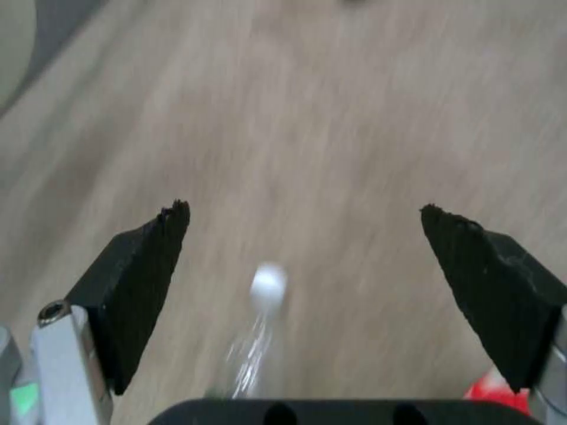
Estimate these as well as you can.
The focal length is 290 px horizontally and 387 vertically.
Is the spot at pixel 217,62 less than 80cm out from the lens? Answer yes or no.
yes

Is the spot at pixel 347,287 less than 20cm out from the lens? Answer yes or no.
no

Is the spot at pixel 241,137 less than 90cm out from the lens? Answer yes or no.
yes

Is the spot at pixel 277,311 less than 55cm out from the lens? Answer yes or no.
yes

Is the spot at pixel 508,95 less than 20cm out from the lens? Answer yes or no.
no

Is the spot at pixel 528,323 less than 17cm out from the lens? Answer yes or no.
yes

